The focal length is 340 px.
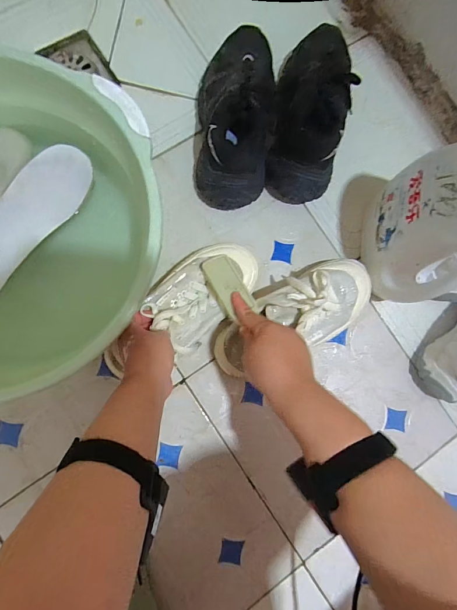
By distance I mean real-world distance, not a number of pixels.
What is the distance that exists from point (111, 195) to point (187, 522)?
0.456 metres

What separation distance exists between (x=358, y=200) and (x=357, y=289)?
6.59 inches

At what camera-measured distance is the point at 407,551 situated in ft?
0.758

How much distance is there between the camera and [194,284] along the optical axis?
0.462m

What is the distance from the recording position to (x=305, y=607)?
1.529 ft

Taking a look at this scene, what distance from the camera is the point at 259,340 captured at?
0.363 meters

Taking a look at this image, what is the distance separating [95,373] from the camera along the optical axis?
18.62 inches

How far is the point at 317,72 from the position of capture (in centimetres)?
43.7

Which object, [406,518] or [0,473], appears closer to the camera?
[406,518]

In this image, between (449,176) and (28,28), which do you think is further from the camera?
(28,28)

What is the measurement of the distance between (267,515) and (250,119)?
531 millimetres

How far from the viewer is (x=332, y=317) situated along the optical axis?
0.460 meters

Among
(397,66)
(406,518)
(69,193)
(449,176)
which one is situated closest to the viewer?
(406,518)

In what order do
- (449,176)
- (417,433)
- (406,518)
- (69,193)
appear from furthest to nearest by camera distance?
(417,433), (69,193), (449,176), (406,518)

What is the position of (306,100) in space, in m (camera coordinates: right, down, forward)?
(0.103, -0.271, 0.449)

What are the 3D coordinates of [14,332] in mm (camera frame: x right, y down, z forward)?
(-267, 34, 424)

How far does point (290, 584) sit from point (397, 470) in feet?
1.078

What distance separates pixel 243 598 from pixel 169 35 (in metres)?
0.844

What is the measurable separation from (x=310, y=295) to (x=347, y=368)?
15.6cm

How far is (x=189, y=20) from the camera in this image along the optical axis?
54.4 cm

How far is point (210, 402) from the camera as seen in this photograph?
1.590 ft

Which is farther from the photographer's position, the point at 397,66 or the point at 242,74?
the point at 397,66

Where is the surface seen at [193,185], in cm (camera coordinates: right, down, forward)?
(-5.4, -18.2, 51.7)
